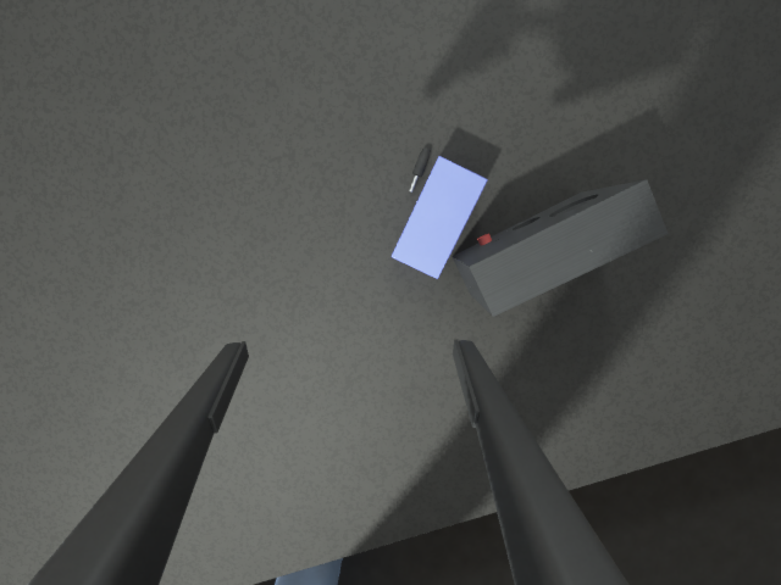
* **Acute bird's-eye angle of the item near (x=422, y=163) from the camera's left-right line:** 69 degrees
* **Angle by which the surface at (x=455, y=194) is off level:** 0 degrees
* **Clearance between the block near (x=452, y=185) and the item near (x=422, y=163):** 0.6 centimeters
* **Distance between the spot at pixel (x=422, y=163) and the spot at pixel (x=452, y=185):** 5.4 centimeters
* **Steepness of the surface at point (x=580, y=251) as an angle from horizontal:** 0 degrees
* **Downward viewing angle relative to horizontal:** 80 degrees
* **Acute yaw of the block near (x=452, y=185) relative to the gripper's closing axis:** 65 degrees
